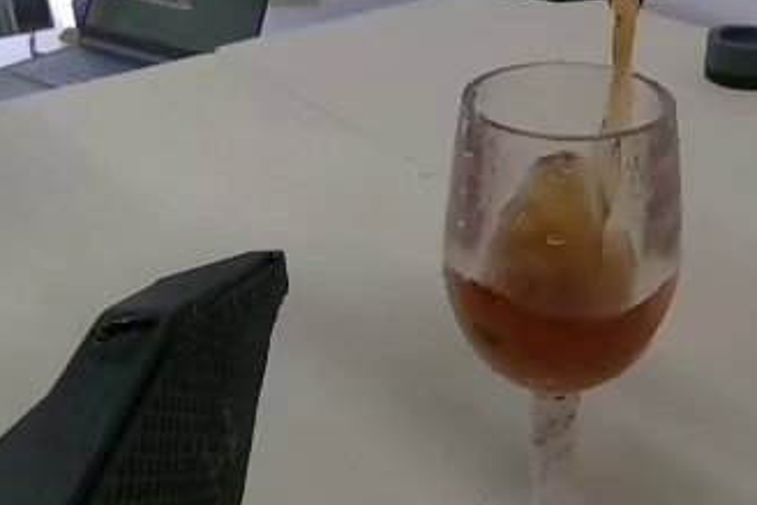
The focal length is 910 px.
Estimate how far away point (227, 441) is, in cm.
8.4
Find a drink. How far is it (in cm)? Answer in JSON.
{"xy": [548, 353], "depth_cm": 24.7}
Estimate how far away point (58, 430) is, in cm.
6.5
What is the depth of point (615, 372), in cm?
25.6
